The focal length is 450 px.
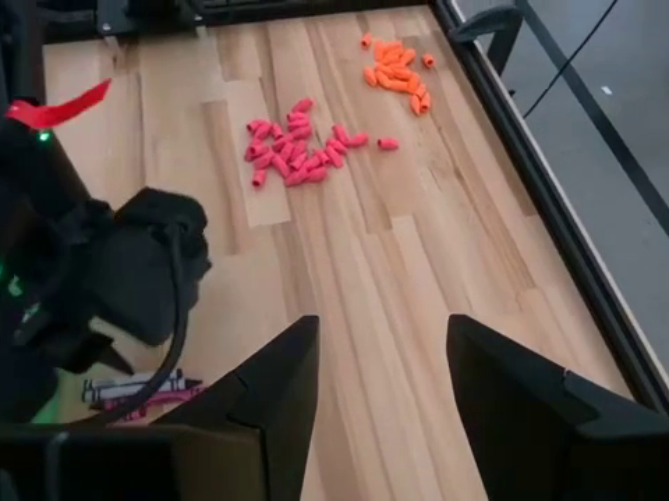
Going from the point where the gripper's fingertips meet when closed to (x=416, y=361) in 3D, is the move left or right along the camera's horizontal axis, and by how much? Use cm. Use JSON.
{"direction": "right", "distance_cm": 5.7}

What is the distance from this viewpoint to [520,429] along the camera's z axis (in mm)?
72

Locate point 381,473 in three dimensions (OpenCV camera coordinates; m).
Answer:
(0.036, 0.171, 0.343)

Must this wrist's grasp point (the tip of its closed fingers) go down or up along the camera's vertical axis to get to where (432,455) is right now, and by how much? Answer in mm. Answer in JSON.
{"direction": "down", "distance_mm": 142}

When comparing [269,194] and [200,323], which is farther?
[269,194]

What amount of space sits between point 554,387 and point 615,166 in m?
1.859

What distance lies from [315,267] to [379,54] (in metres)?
0.303

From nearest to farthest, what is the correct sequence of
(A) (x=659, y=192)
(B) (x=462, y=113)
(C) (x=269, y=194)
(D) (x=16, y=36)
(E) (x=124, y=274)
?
(D) (x=16, y=36)
(E) (x=124, y=274)
(C) (x=269, y=194)
(B) (x=462, y=113)
(A) (x=659, y=192)

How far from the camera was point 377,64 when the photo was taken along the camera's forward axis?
0.554 metres

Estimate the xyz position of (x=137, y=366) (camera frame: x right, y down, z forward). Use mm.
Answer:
(-162, 95, 373)

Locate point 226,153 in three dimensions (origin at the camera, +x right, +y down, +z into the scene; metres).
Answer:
(-0.114, -0.103, 0.482)

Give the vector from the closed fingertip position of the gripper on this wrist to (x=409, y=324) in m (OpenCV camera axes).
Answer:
(0.053, 0.047, 0.293)

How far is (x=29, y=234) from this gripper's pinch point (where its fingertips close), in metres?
0.188

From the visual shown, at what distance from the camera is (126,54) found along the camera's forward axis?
1.795ft

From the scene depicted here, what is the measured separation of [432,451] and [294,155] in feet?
1.020

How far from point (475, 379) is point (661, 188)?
188.2cm

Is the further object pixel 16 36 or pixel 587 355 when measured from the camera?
pixel 587 355

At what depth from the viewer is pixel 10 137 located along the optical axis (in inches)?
7.46

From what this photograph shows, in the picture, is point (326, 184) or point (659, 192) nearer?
point (326, 184)

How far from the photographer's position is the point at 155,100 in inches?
20.25

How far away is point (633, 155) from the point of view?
164.0 cm

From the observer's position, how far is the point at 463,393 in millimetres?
95

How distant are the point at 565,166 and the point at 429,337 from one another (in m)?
1.463

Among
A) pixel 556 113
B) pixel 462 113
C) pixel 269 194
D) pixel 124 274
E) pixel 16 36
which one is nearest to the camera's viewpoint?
pixel 16 36

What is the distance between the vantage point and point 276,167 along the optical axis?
0.471 metres

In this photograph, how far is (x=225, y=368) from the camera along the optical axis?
0.376m

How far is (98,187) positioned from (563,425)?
1.593ft
